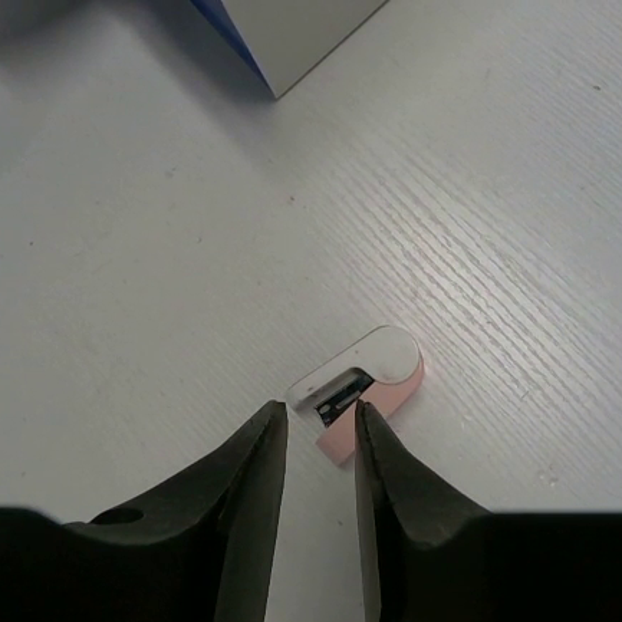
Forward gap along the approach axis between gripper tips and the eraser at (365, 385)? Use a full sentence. Ignoring sideways offset, the eraser at (365, 385) is ahead of the fingertips along the tool axis by 7 cm.
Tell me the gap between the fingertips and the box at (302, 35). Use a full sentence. From the fingertips, the distance to the box at (302, 35) comes to 20 cm.
